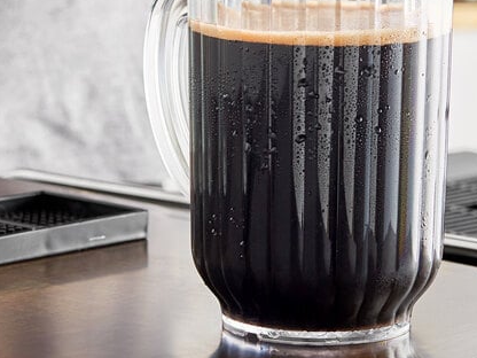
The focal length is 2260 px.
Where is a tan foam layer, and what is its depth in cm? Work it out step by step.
Location: (312, 24)
Edges: (190, 24), (424, 31)
Span in pixels = sqrt((424 - 190)^2 + (31 - 24)^2) = 234 px
Real span ≈ 11.1 cm
Depth = focal length * real span / span in pixels = 2260 * 11.1 / 234 = 107.2 cm
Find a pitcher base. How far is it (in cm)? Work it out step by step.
Location: (313, 334)
Edges: (224, 327), (405, 334)
Span in pixels = sqrt((405 - 224)^2 + (334 - 327)^2) = 181 px
Real span ≈ 8.8 cm
Depth = focal length * real span / span in pixels = 2260 * 8.8 / 181 = 109.9 cm
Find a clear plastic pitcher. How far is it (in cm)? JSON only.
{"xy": [310, 126], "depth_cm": 107.0}
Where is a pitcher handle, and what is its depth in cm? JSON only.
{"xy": [169, 79], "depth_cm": 117.8}
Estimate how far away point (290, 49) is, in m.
1.066
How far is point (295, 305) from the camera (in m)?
1.082
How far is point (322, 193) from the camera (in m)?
1.073
